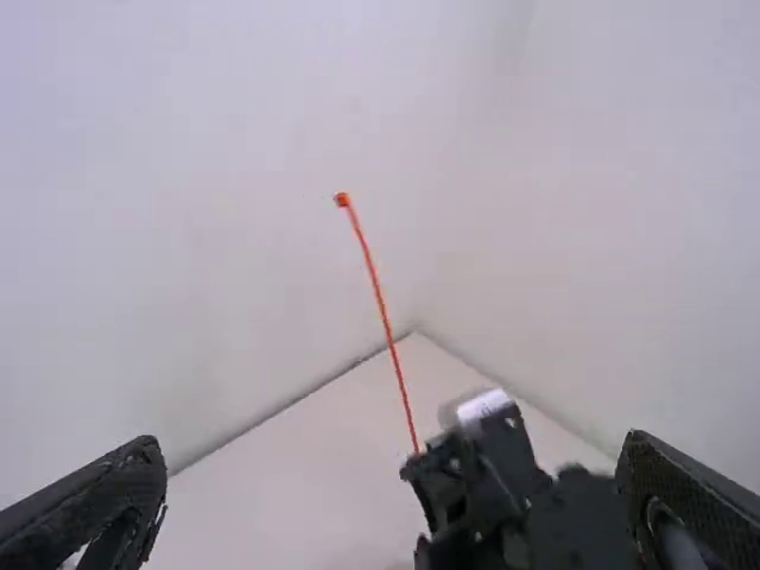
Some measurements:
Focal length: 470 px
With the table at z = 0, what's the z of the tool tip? The fingertips are 47.3 centimeters off the table.
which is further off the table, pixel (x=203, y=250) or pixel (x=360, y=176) Of pixel (x=203, y=250) and pixel (x=360, y=176), pixel (x=360, y=176) is higher.
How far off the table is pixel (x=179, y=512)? Relative to the table, the height of pixel (x=179, y=512) is 0.0 centimeters.
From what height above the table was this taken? The camera is 54.2 centimeters above the table.
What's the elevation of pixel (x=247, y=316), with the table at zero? Pixel (x=247, y=316) is 21.0 centimeters above the table.
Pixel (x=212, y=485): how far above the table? Relative to the table, the height of pixel (x=212, y=485) is 0.0 centimeters.
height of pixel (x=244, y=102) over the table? Relative to the table, the height of pixel (x=244, y=102) is 46.5 centimeters.
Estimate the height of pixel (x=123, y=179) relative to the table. Measured up from the table, pixel (x=123, y=179) is at 39.2 centimeters.
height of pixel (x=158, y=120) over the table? Measured up from the table, pixel (x=158, y=120) is at 44.2 centimeters.
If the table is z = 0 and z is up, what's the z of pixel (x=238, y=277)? Measured up from the table, pixel (x=238, y=277) is at 27.0 centimeters.
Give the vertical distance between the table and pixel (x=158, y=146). Relative to the table, the height of pixel (x=158, y=146) is 42.0 centimeters.
